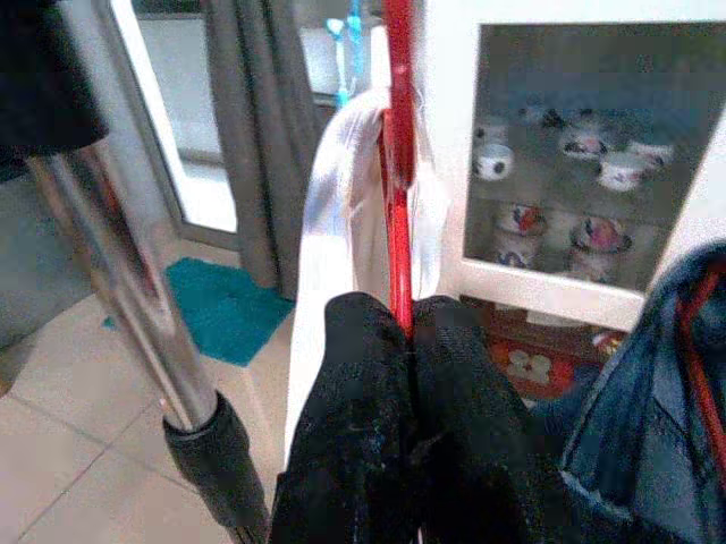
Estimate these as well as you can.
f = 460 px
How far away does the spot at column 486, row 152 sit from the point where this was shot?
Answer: 574 millimeters.
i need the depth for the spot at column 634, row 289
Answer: Estimated at 605 millimeters.
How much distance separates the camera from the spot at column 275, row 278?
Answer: I'd estimate 1193 millimeters.
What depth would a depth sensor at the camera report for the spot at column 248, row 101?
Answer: The camera is 942 millimeters from the spot at column 248, row 101.
